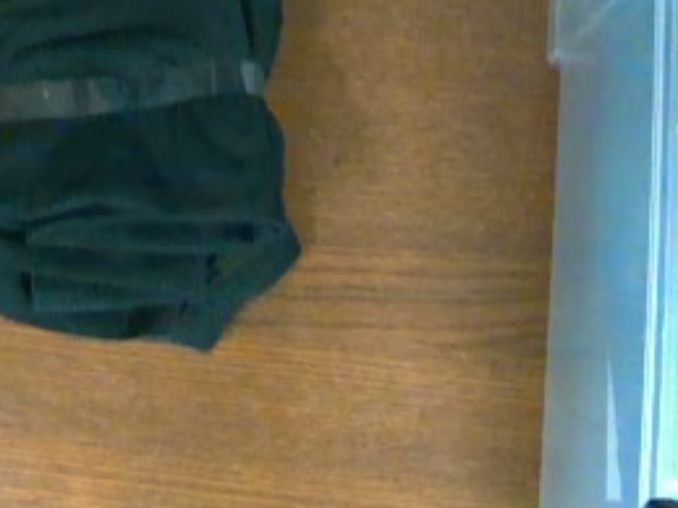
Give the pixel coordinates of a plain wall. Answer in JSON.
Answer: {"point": null}
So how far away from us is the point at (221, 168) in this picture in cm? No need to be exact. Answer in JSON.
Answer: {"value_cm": 28}
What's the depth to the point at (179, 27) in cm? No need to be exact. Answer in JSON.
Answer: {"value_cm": 29}
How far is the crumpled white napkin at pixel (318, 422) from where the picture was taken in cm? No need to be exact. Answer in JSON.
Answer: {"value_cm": null}
